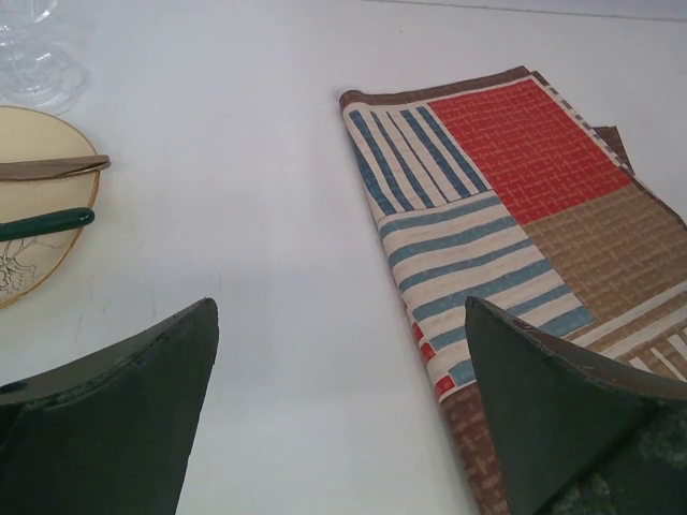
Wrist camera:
If the wrist camera were remounted upside down, on which side of the gripper would the knife @ (70, 219) show up in its photos, right or left?
right
Mirror this picture across its vertical midline: is the striped patchwork placemat @ (507, 203) now left or right of centre?
left
To find the knife @ (70, 219) in a copy of this photo rotated 180 degrees, should you look on the left or right?
right
